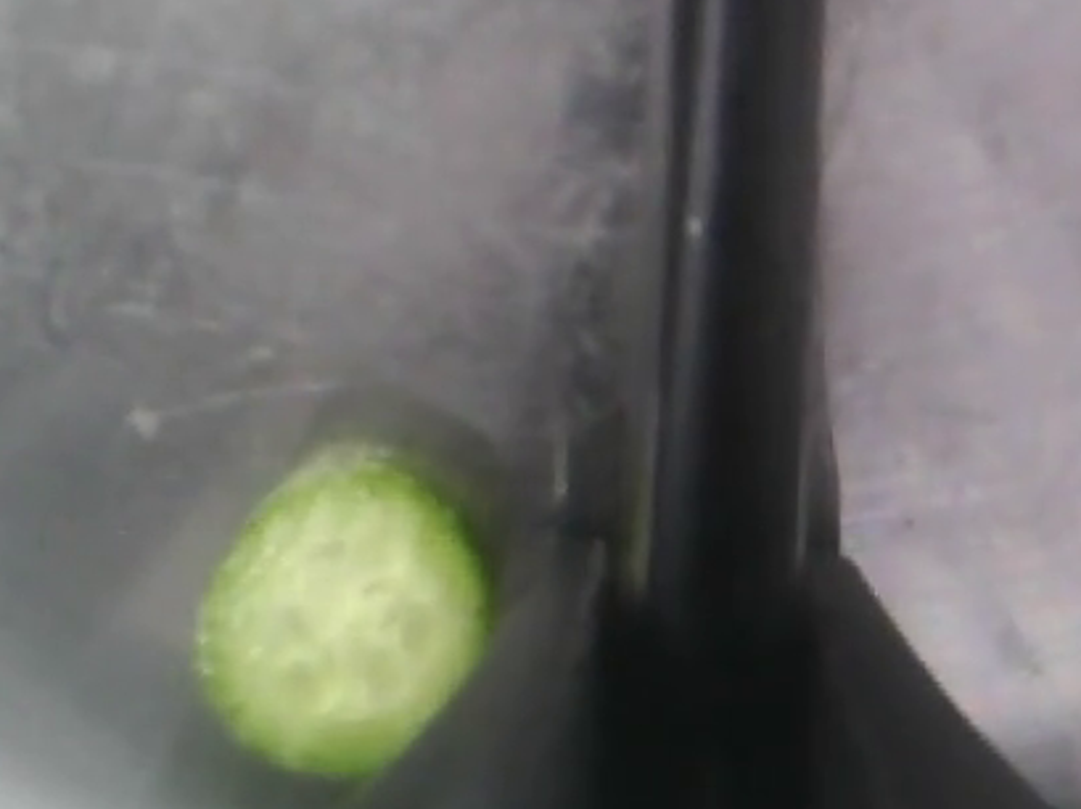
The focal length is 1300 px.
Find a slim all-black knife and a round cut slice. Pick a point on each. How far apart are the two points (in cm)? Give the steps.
Slim all-black knife: pixel (725, 191), depth ≈ 10.4 cm
Round cut slice: pixel (339, 614), depth ≈ 11.0 cm
Offset in the image plane ≈ 4.7 cm
Depth offset = 11.0 - 10.4 = 0.6 cm
Distance = √(offset in the image plane² + depth offset²) = √(4.7² + 0.6²) = 4.7 cm
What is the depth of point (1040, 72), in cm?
10.7
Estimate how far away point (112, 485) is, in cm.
11.5
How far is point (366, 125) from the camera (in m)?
0.107
